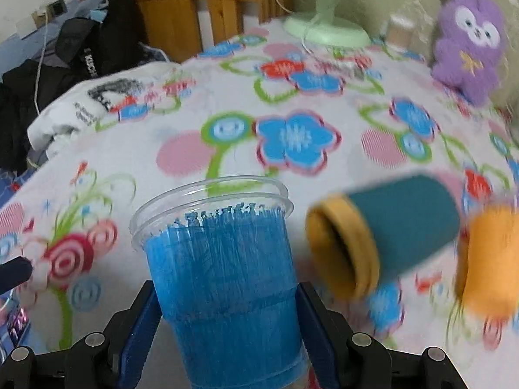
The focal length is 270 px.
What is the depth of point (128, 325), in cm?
8.3
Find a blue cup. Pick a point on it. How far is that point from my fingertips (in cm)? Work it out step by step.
Where the fingertips would meet: pixel (230, 293), depth ≈ 12.9 cm
Blue cup: pixel (225, 295), depth ≈ 9.0 cm
Ahead = object depth - fingertip depth = 9.0 - 12.9 = -3.9 cm
Right of the fingertips ≈ -0.2 cm
Down from the fingertips ≈ -1.0 cm
Straight-line distance = sqrt(ahead^2 + right^2 + down^2) = sqrt((-3.9)^2 + (-0.2)^2 + (-1.0)^2) = 4.0 cm
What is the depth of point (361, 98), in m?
0.280
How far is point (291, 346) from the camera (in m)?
0.094
